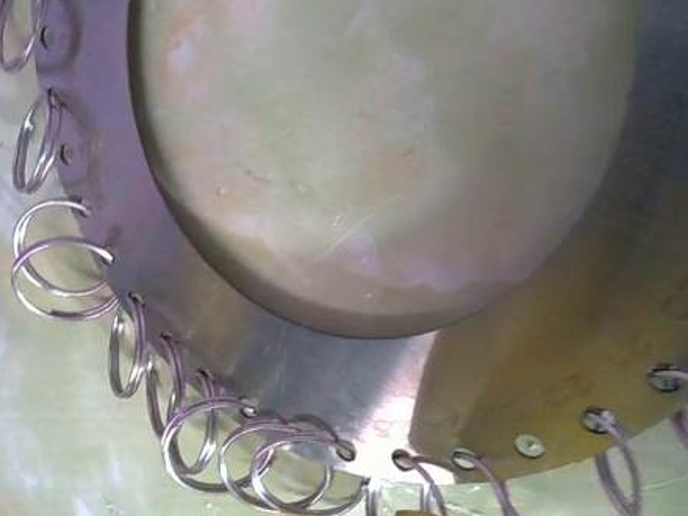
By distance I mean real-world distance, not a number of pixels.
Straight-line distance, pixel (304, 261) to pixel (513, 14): 2.1 inches.
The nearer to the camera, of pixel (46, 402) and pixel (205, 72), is pixel (205, 72).
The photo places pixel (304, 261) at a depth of 4.4 inches.
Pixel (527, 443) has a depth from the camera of 3.7 inches.
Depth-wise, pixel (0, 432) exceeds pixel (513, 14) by 3.8 inches.
